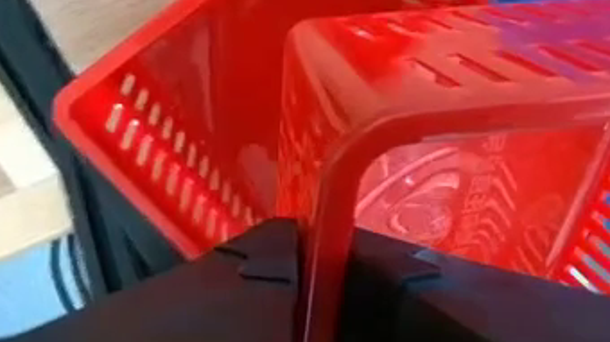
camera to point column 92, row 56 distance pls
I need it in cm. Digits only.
20.1
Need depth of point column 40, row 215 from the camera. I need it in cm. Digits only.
39.7
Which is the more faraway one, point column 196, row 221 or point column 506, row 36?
point column 196, row 221
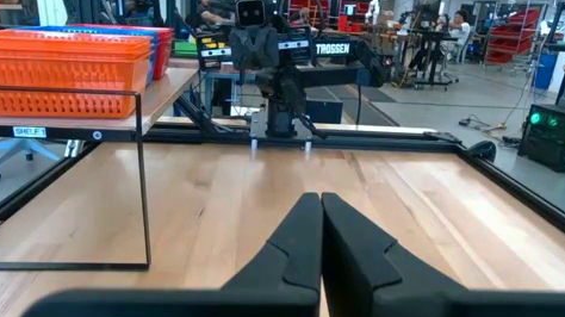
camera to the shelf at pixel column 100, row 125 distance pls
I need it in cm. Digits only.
33.7
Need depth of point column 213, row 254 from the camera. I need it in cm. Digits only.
41.8
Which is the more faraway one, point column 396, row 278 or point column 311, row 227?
point column 311, row 227
